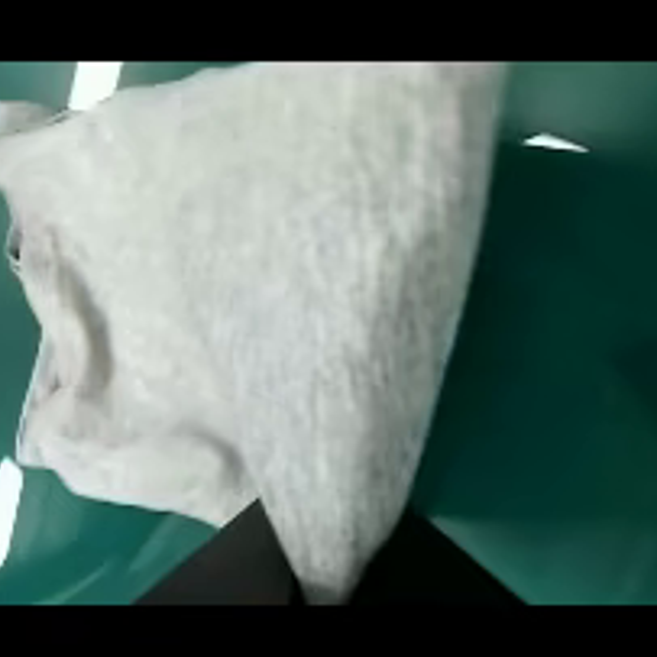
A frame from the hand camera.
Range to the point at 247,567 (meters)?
0.112
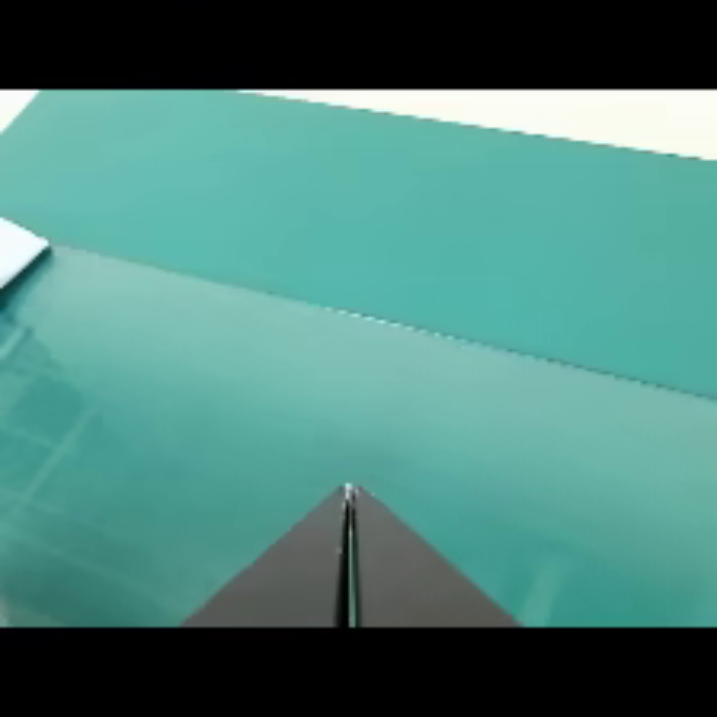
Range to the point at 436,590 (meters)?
0.114
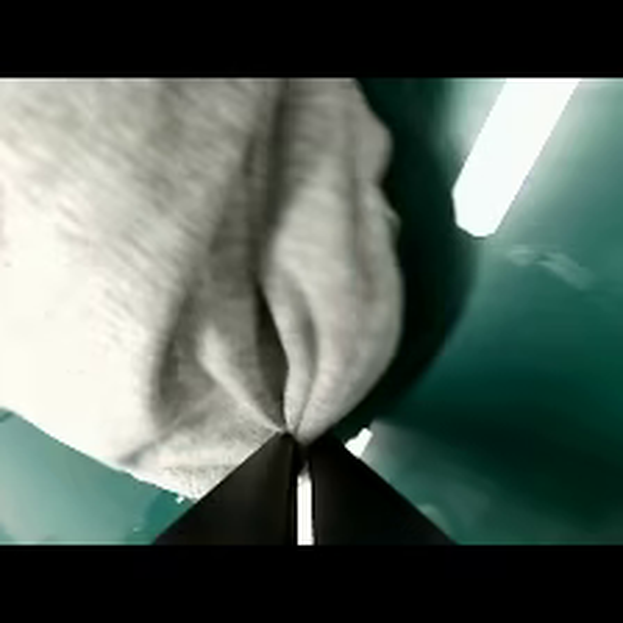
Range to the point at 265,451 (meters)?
0.145
